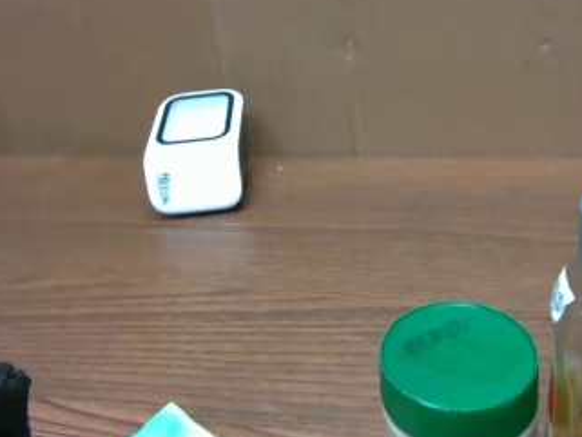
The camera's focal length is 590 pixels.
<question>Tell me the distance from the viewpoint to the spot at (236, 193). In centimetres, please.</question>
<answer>Approximately 55.2cm.</answer>
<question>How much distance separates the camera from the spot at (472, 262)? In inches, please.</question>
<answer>Approximately 17.2in.</answer>
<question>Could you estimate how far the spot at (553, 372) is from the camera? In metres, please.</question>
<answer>Approximately 0.217m.</answer>
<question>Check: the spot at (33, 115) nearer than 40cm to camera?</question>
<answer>No.</answer>
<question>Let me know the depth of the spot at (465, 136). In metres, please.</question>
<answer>Approximately 0.592m.</answer>
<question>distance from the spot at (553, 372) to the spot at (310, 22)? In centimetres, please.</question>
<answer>Approximately 45.8cm.</answer>
